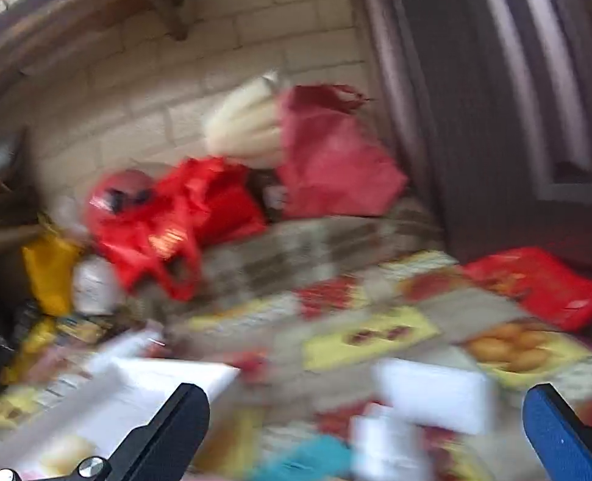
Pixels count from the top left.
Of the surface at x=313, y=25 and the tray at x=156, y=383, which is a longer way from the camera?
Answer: The surface at x=313, y=25 is farther.
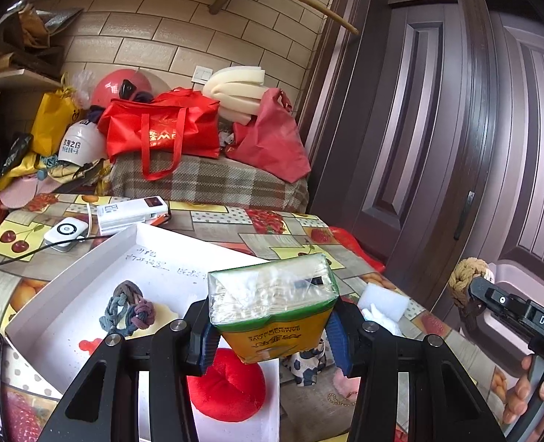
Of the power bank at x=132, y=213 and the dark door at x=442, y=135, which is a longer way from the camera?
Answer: The dark door is farther.
